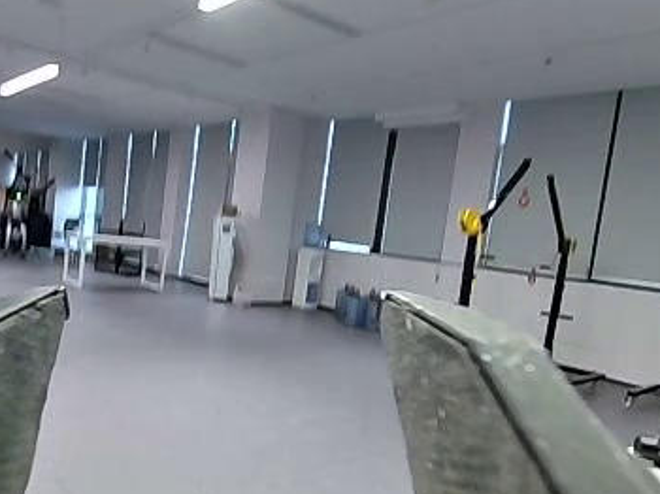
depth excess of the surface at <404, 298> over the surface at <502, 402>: 2 centimeters
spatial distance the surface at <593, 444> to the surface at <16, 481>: 7 centimeters
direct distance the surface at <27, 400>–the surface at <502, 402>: 6 centimeters
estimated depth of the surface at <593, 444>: 6 centimeters
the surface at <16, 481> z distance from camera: 7 centimeters
